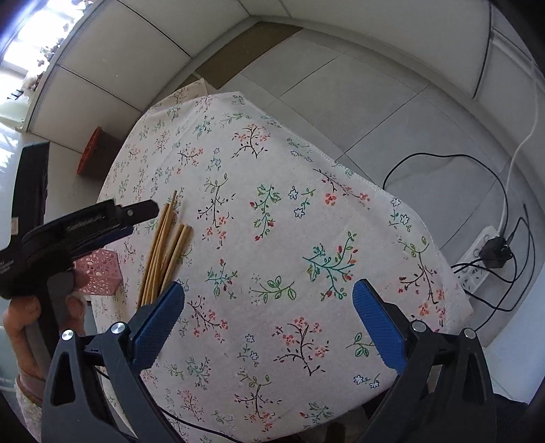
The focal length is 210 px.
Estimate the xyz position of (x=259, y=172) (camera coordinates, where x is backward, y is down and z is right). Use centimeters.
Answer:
(-21.1, -5.4, -1.0)

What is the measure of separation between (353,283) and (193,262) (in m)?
0.172

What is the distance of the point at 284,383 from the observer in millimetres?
155

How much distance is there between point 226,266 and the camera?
20.8 centimetres

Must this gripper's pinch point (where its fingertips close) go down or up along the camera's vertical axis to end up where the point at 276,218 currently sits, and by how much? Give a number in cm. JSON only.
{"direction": "up", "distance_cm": 4.3}

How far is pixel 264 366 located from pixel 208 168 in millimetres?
231

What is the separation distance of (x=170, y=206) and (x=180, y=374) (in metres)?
0.234

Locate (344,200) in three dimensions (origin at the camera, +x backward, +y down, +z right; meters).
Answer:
(-0.167, -0.021, 0.064)

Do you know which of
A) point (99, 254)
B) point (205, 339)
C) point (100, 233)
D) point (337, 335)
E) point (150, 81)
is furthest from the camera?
point (150, 81)

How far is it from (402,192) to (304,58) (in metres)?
0.574

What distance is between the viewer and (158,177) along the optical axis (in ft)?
1.003

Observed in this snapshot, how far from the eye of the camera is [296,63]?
57.0 centimetres

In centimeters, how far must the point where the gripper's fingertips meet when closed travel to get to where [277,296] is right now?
5.5

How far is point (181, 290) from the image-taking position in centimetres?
10.5

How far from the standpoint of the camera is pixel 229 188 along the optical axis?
0.225 m

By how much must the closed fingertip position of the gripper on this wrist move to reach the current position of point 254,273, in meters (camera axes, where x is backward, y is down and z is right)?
(-0.063, 0.008, -0.015)

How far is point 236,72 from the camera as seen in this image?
2.312 ft

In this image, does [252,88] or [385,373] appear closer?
[385,373]

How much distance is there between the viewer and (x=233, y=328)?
19.1cm

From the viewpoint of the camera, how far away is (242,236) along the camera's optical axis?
0.206 meters

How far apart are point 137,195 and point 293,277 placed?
32.7cm

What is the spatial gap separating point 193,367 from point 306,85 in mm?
719

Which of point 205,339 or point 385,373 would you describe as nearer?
point 385,373

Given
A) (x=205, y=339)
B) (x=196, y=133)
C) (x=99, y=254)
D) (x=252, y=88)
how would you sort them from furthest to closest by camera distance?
(x=252, y=88) > (x=99, y=254) > (x=196, y=133) > (x=205, y=339)

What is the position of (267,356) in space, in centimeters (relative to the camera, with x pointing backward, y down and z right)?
(-16.9, 12.2, -0.1)

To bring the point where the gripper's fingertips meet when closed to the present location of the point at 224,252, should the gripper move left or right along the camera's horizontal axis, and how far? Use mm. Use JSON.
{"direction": "left", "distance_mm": 46}

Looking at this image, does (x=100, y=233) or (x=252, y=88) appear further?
(x=252, y=88)
